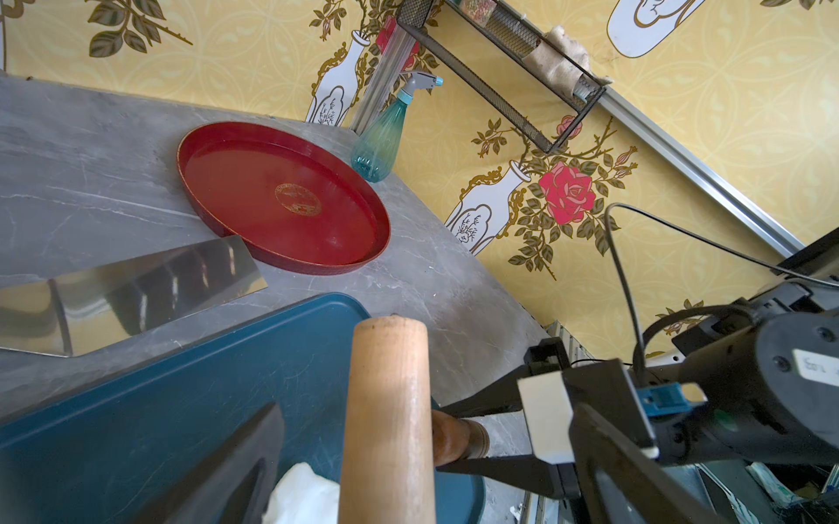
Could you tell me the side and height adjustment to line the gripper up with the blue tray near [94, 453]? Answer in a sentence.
It needs 20 centimeters left and 10 centimeters down.
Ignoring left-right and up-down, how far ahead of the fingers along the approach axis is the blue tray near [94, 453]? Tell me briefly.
Roughly 5 centimeters.
